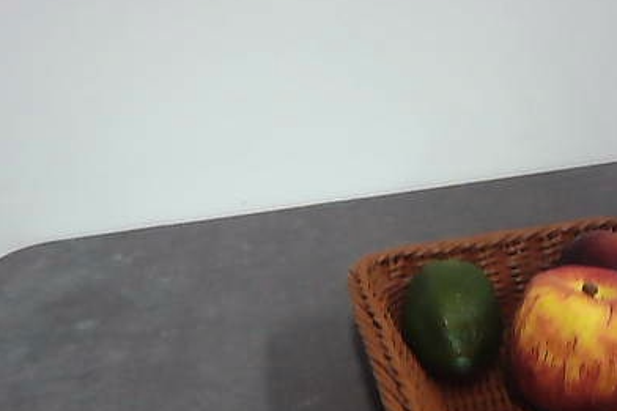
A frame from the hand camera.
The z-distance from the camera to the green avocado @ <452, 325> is 37.9 centimeters.
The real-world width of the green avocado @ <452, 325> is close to 5.4 centimeters.
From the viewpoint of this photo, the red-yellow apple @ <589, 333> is 32.6 centimeters away.
